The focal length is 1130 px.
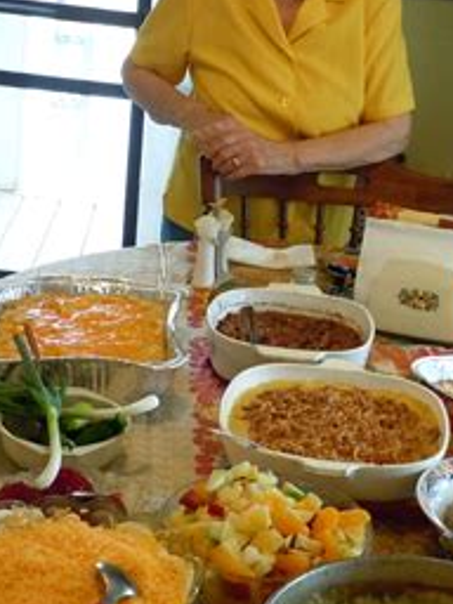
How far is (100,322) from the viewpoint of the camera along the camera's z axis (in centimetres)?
158

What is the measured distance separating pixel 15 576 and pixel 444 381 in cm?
78

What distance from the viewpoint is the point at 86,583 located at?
899mm

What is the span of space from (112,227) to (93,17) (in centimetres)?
80

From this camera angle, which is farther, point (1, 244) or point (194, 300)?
point (1, 244)

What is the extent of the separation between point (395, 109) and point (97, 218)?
2052 mm

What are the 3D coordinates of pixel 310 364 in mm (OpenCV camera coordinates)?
(107, 79, 1443)

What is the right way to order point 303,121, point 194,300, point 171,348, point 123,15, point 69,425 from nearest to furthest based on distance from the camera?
1. point 69,425
2. point 171,348
3. point 194,300
4. point 303,121
5. point 123,15

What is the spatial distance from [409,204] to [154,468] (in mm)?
1106

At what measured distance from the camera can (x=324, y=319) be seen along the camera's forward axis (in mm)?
1645

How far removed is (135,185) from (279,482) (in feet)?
9.57

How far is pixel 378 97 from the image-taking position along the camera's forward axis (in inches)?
92.0

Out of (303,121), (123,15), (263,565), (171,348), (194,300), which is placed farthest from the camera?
(123,15)

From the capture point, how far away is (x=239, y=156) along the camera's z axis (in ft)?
6.92

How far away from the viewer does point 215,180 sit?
2.16 meters

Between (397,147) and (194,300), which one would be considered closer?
(194,300)

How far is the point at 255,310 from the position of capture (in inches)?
64.9

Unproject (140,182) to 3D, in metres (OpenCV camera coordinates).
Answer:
(-0.28, -0.39, 3.72)

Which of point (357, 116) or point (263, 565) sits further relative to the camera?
point (357, 116)

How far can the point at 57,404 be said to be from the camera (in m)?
1.27

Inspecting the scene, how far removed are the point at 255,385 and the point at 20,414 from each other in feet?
0.92

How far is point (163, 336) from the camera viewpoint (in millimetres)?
1554

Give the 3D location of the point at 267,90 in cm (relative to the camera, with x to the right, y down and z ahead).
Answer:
(8, -43, 228)
